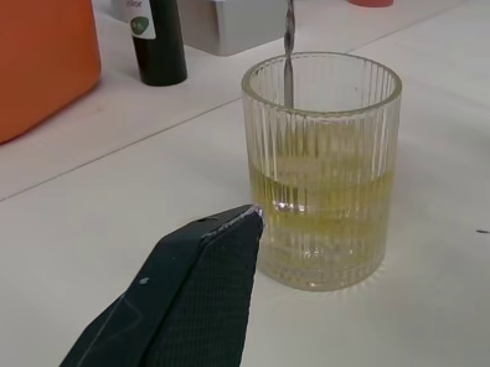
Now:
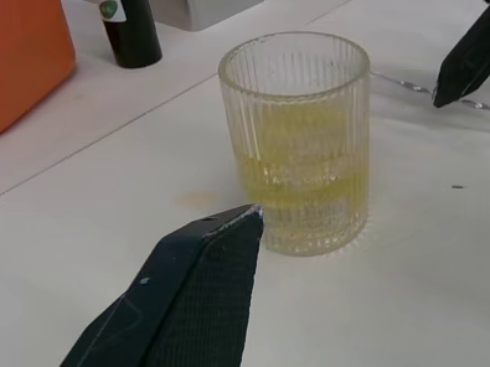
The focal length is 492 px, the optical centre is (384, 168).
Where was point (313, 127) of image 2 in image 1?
[337, 147]
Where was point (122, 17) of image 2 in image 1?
[151, 35]
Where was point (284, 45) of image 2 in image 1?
[313, 64]
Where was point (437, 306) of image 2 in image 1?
[457, 358]
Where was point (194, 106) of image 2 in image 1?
[213, 126]
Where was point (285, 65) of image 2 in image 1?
[312, 85]
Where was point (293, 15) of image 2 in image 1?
[322, 48]
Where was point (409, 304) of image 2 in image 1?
[426, 353]
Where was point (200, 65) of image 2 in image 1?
[224, 88]
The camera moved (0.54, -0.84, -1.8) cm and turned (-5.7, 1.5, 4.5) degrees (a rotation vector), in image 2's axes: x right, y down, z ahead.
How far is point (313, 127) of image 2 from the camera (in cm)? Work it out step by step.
Match in image 1: (337, 147)
Lens distortion: small
With the camera's turn undone = (337, 147) rotated by (5.7, -1.5, -4.5) degrees = (320, 102)
Parallax in y = 102 − 127 = -25 px
Pixels from centre = 102 − 168 = -66 px
Depth = (focal length × move down − pixels from centre × move ahead) ÷ parallax = (492 × (-0.84) − (-66) × (-1.8)) ÷ (-25) = (-413.28 − 118.8) ÷ (-25) = -532.08 ÷ (-25) = 21.3 cm
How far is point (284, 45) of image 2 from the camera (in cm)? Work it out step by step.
Match in image 1: (313, 64)
Lens distortion: small
With the camera's turn undone = (313, 64) rotated by (5.7, -1.5, -4.5) degrees = (288, 18)
Parallax in y = 18 − 45 = -27 px
Pixels from centre = 18 − 168 = -150 px
Depth = (focal length × move down − pixels from centre × move ahead) ÷ parallax = (492 × (-0.84) − (-150) × (-1.8)) ÷ (-27) = (-413.28 − 270) ÷ (-27) = -683.28 ÷ (-27) = 25.3 cm
